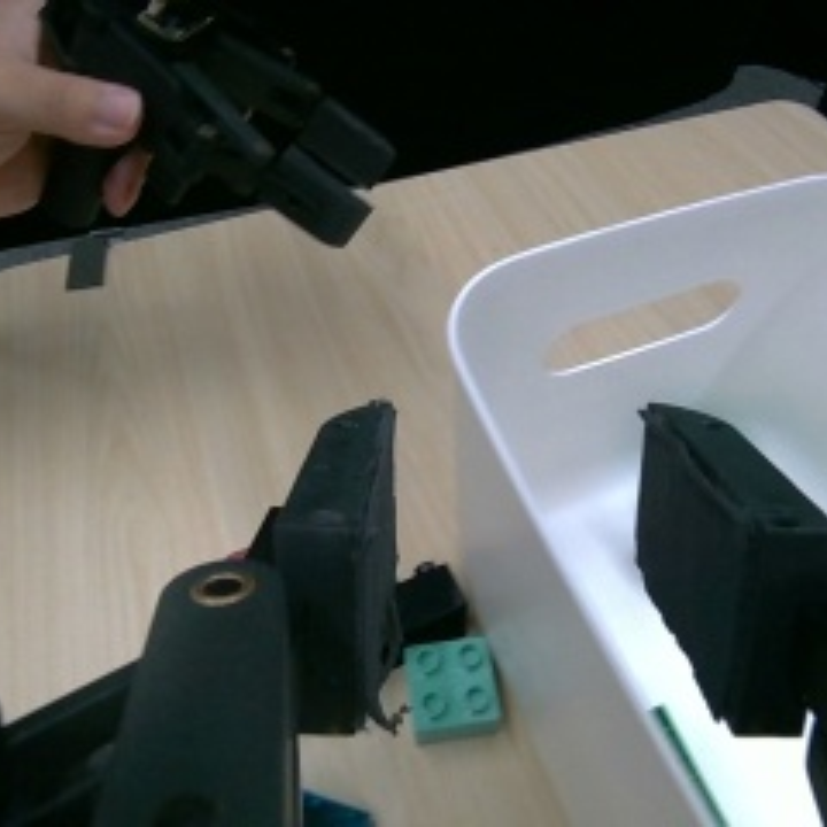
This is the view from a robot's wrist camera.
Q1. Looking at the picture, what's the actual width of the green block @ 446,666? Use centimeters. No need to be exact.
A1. 3 cm

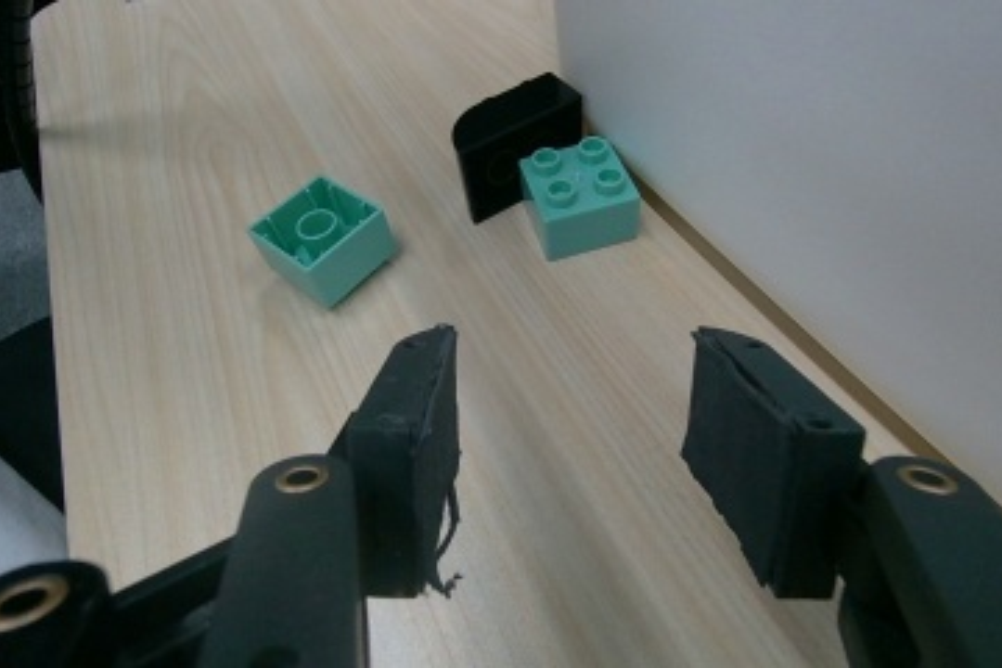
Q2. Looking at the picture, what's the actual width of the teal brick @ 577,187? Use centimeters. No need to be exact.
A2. 3 cm

